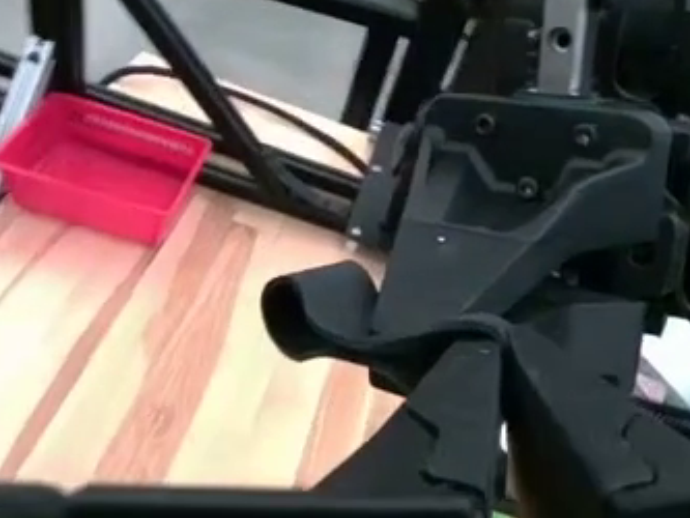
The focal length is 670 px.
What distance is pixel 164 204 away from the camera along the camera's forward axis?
666mm

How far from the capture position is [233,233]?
675 millimetres

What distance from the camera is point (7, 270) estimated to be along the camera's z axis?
58.9 centimetres

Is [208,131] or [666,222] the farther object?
[208,131]

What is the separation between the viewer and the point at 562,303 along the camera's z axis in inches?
5.98

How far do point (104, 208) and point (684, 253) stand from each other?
53.3 centimetres

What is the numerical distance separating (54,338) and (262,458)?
7.38 inches

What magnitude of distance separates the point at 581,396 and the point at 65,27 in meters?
0.638

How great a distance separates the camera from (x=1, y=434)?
50.1 cm

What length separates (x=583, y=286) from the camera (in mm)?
166

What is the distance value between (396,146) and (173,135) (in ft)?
0.785

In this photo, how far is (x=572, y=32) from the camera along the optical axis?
0.160 m

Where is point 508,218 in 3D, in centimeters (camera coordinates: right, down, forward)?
(3.8, -0.9, 15.3)

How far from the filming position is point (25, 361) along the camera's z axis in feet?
1.770

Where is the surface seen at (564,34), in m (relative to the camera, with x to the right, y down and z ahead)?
(0.056, -0.057, 0.164)

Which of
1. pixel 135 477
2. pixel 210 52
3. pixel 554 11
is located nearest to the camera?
pixel 554 11

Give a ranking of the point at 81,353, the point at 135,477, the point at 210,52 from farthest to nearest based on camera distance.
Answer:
1. the point at 210,52
2. the point at 81,353
3. the point at 135,477

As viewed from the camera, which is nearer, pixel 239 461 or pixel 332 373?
pixel 239 461

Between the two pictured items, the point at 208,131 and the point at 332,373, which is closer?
the point at 332,373

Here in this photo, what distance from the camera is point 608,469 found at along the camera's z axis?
6.0 cm

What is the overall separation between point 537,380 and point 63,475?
480 mm

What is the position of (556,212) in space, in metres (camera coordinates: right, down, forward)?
(0.045, -0.010, 0.139)

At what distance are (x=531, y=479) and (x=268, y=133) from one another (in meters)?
0.728
